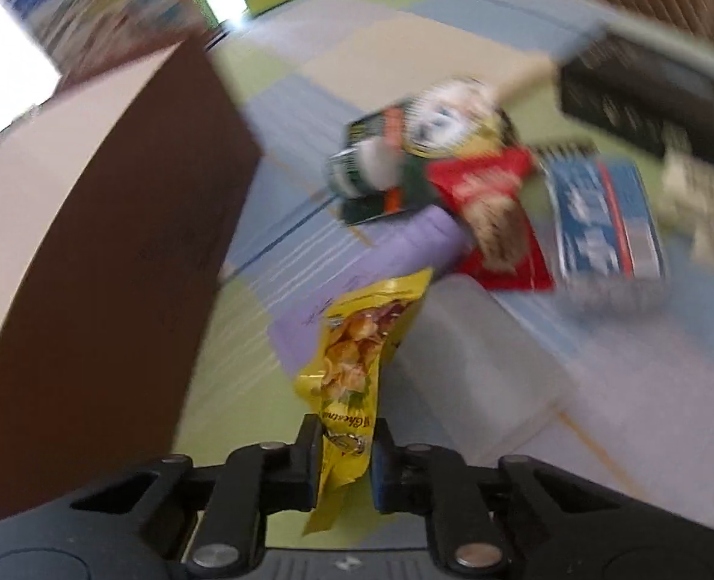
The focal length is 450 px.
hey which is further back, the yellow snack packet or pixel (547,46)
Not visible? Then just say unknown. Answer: pixel (547,46)
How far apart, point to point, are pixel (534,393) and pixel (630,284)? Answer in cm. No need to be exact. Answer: 7 centimetres
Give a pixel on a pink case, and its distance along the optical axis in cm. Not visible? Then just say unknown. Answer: unknown
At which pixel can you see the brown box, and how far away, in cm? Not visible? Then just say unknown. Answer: (115,248), 18 centimetres
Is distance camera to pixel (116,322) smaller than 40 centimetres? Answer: yes
